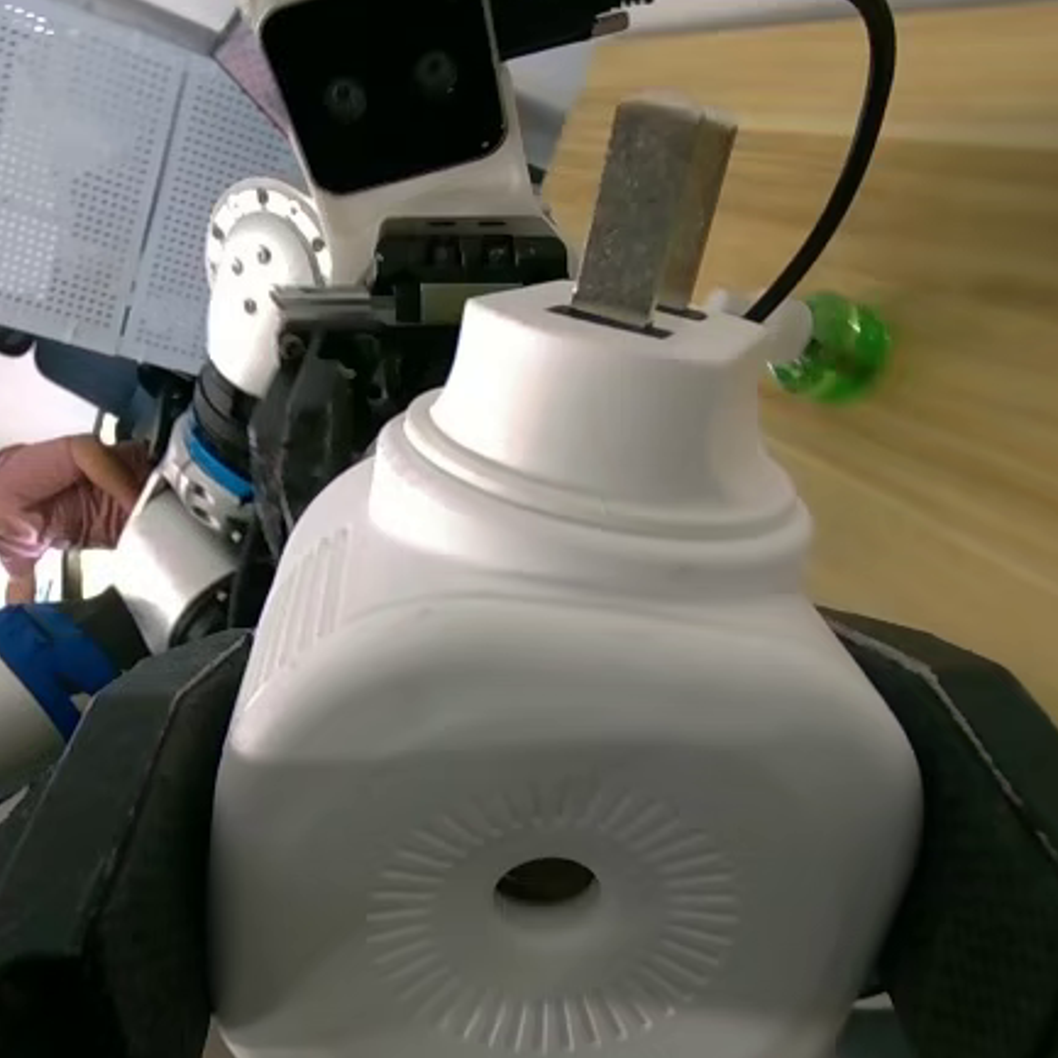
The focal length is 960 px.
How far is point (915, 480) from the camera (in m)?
0.39
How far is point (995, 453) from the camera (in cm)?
36.1
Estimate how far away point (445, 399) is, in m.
0.08
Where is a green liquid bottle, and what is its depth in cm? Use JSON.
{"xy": [844, 360], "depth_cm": 41.4}
